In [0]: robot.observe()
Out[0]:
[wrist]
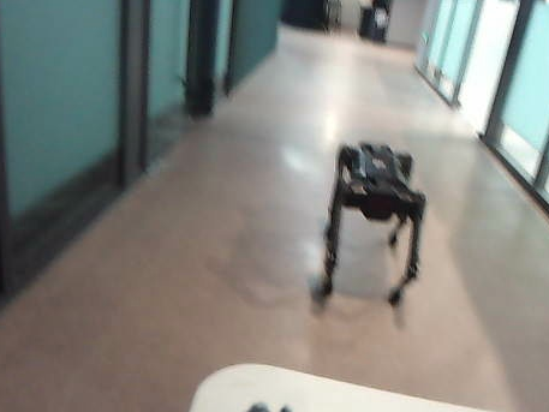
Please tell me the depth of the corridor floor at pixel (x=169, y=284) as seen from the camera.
204 cm
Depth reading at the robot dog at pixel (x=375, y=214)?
189 cm
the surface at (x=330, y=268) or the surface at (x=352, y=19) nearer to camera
the surface at (x=330, y=268)
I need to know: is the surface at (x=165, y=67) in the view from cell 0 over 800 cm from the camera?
no
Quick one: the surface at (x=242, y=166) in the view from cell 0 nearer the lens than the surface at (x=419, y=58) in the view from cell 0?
yes
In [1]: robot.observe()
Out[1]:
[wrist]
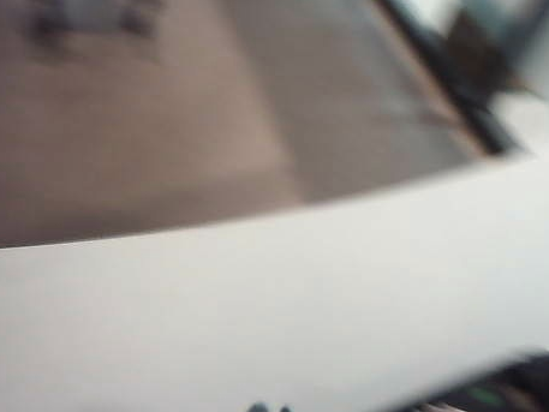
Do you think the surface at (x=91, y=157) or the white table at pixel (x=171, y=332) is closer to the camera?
the white table at pixel (x=171, y=332)
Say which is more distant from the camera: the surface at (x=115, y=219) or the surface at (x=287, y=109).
the surface at (x=287, y=109)
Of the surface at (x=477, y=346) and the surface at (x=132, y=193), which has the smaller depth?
the surface at (x=477, y=346)
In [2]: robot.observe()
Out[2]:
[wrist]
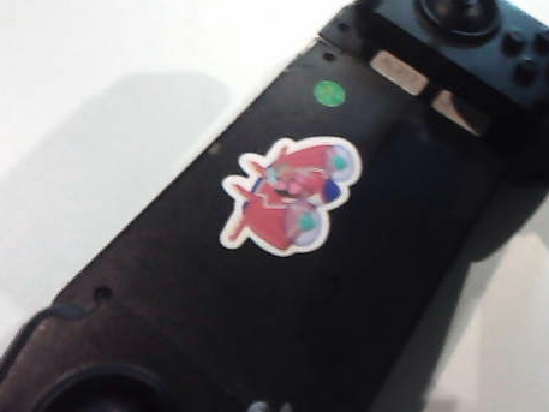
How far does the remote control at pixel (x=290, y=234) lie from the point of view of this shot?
15 cm
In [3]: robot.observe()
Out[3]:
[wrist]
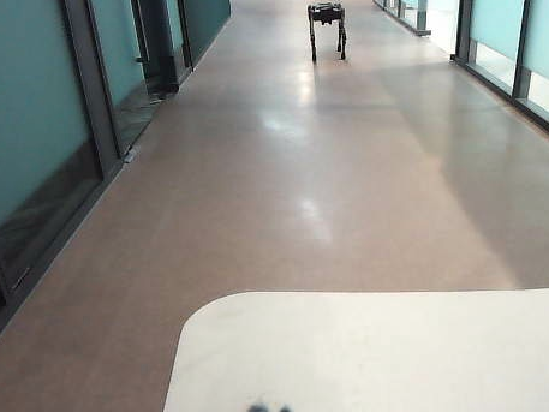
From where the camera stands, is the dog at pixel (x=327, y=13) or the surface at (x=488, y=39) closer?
the surface at (x=488, y=39)
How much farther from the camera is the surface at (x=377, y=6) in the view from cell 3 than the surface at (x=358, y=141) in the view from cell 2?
712 cm
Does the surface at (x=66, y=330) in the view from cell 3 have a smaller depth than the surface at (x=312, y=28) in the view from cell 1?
yes
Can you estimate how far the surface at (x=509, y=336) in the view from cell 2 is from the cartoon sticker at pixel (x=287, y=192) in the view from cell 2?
10 cm
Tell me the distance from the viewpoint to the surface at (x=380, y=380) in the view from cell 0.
163 cm
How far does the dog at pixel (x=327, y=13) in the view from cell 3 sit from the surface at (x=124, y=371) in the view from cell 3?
457 cm
